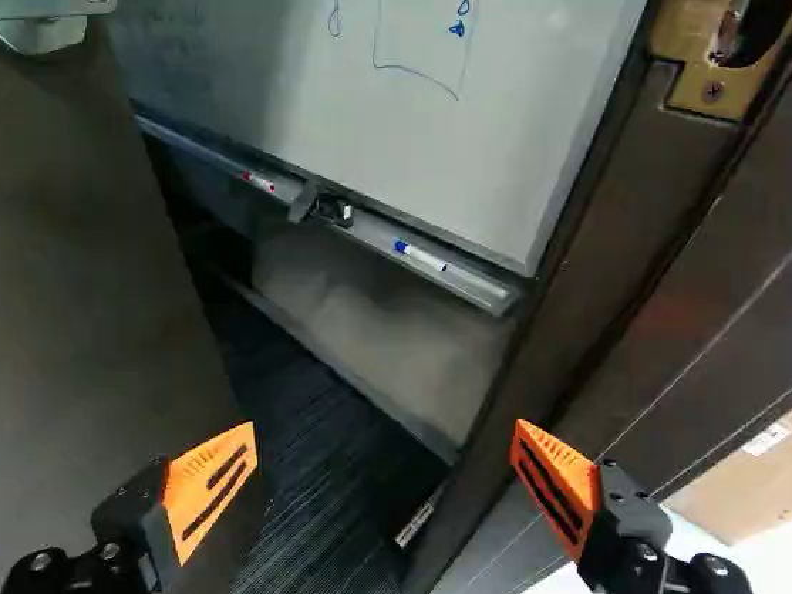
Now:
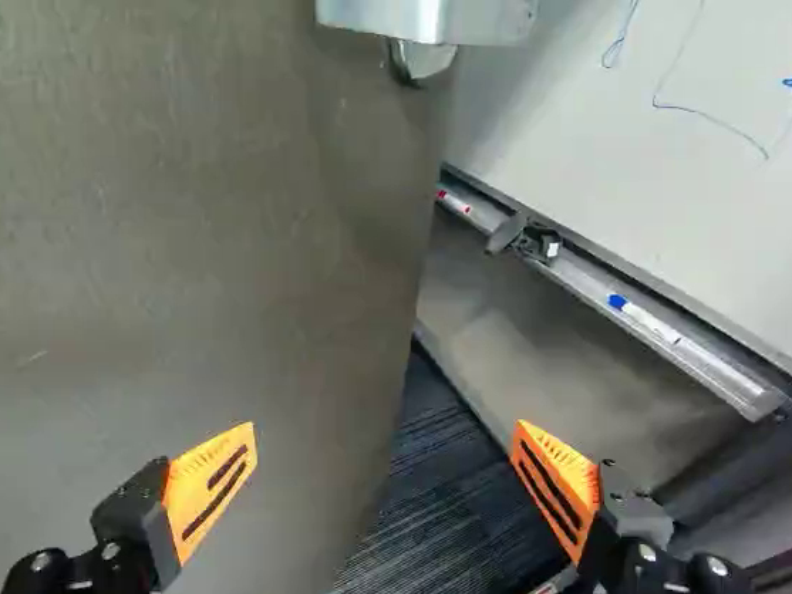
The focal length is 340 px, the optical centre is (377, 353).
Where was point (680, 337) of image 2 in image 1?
[446, 264]
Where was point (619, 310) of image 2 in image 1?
[402, 253]
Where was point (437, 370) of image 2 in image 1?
[307, 353]
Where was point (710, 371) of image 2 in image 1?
[469, 287]
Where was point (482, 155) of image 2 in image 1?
[270, 131]
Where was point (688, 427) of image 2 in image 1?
[491, 339]
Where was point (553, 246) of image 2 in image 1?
[347, 209]
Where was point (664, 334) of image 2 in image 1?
[435, 265]
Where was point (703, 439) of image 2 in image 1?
[503, 346]
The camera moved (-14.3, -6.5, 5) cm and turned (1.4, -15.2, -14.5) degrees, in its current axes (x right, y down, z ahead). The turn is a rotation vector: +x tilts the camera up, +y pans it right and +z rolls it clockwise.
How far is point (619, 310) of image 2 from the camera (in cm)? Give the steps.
In image 1: (402, 253)
Lens distortion: small
Corrected for the turn = (402, 253) rotated by (-1.4, 15.2, 14.5) degrees = (521, 277)
Disparity in x = 521 - 619 = -98 px
Pixels from centre = 521 - 377 = 144 px
Depth = (focal length * move right - pixels from centre * move ahead) / disparity = (340 * (-14.3) - 144 * 5) / (-98) = (-4862 - 720) / (-98) = -5582 / (-98) = 57.0 cm
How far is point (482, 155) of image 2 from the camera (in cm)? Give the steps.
In image 1: (270, 131)
Lens distortion: small
Corrected for the turn = (270, 131) rotated by (-1.4, 15.2, 14.5) degrees = (418, 140)
Disparity in x = 418 - 482 = -64 px
Pixels from centre = 418 - 377 = 41 px
Depth = (focal length * move right - pixels from centre * move ahead) / disparity = (340 * (-14.3) - 41 * 5) / (-64) = (-4862 - 205) / (-64) = -5067 / (-64) = 79.2 cm
